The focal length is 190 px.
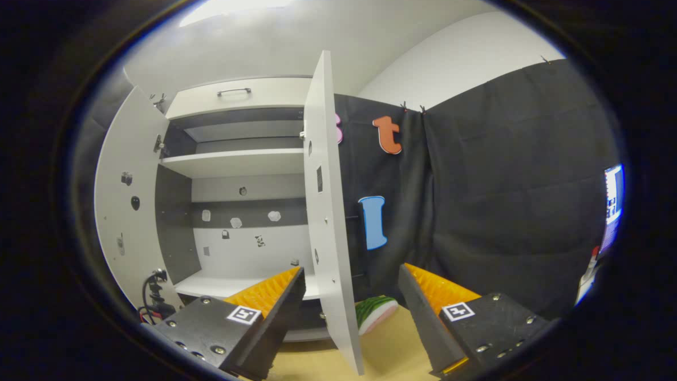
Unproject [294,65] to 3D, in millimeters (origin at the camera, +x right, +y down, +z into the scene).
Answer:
(-495, -1505, 1479)

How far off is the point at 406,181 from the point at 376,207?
24.9cm

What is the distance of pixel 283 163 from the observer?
56.0cm

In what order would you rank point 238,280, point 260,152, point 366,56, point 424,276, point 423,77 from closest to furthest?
1. point 424,276
2. point 260,152
3. point 238,280
4. point 423,77
5. point 366,56

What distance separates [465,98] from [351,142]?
2.442 ft

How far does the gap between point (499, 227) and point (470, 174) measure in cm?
33.8

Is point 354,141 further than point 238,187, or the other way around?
point 354,141

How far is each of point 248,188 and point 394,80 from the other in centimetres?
171.4

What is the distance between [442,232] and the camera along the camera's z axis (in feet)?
2.86

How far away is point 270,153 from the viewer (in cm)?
45.1

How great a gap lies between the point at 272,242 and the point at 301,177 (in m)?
0.32

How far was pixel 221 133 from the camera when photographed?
0.55 meters

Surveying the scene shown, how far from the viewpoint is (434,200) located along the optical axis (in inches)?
37.21

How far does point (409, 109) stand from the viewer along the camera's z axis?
3.662 ft

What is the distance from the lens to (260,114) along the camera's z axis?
1.591 ft

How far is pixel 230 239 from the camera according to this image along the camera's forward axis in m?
0.60

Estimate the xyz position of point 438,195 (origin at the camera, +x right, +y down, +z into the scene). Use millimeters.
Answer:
(566, 31, 930)

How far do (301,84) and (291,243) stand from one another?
66.0cm

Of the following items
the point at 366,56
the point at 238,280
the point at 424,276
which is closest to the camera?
the point at 424,276

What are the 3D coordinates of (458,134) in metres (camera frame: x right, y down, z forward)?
(0.658, -0.357, 0.809)

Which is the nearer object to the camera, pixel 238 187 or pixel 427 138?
pixel 238 187

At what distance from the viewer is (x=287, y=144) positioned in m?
0.71

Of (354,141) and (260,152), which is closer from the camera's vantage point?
(260,152)
